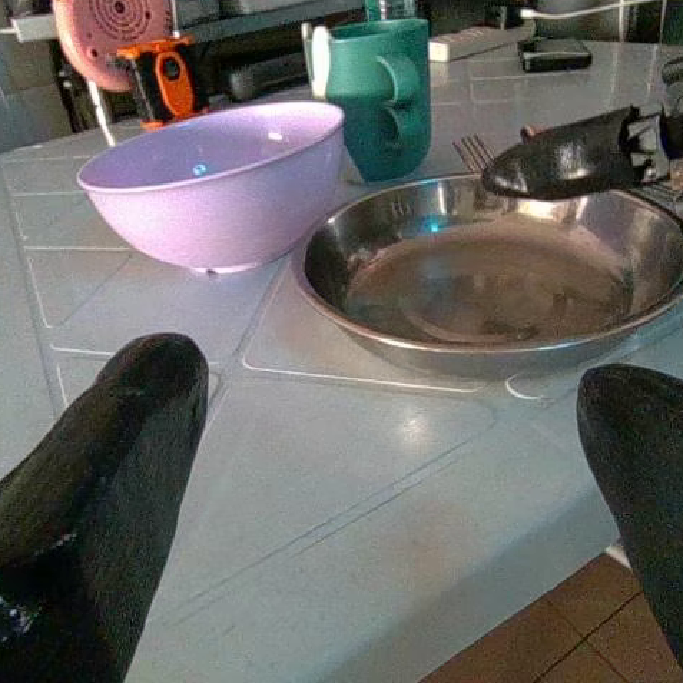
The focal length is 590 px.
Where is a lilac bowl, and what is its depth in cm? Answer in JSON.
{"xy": [214, 192], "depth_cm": 25.7}
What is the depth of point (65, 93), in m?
0.833
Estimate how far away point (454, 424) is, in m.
0.190
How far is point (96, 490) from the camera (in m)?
0.061
